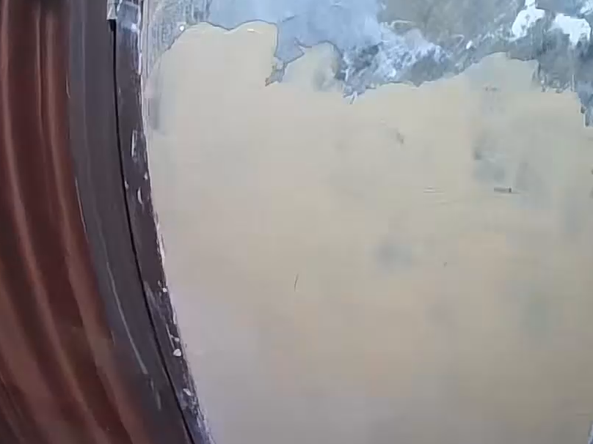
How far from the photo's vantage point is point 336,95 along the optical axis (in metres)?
0.392

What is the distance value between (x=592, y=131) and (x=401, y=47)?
0.656 ft

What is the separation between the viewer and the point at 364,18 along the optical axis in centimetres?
36.3

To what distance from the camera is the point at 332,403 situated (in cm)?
51.5

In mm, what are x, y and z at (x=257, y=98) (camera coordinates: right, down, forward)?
(-39, -111, 404)

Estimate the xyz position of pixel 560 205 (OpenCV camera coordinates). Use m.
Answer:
(0.254, -0.014, 0.386)

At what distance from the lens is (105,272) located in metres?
0.529

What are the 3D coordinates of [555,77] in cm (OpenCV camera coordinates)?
(22.8, -13.3, 34.3)

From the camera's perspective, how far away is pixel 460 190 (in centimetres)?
40.0

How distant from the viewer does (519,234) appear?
15.90 inches

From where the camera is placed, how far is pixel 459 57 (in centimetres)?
35.6

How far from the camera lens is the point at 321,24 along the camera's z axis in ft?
1.217

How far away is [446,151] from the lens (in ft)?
1.279
